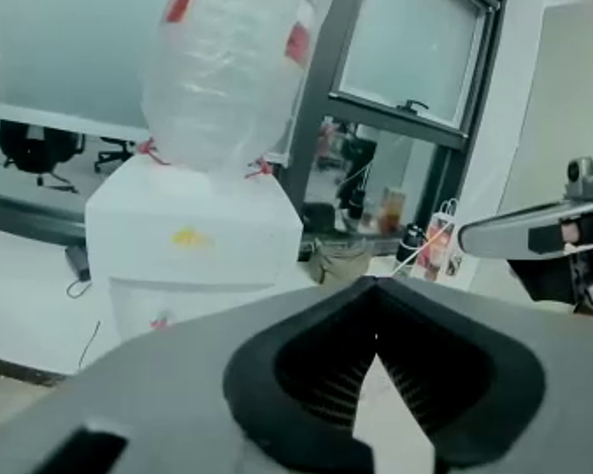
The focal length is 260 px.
[request] Is the surface at <355, 78> more remote from the camera than the surface at <262, 288>? Return a boolean.
[reply] true
[request] Report the point-to-point distance between the surface at <262, 288> and the surface at <165, 23>. In inches, please.
[reply] 16.4
[request] please estimate depth for the surface at <420, 262>
In inches, please.
[reply] 49.9
[request] Where along the depth axis is the surface at <165, 23>, counting from the camera? In inches, please.
[reply] 11.3
[request] Who is nearer to the camera, the surface at <497, 85> or the surface at <197, 309>?
[reply] surface at <197, 309>
[request] What depth does the camera see the surface at <323, 79> at? In inches, please.
[reply] 31.7
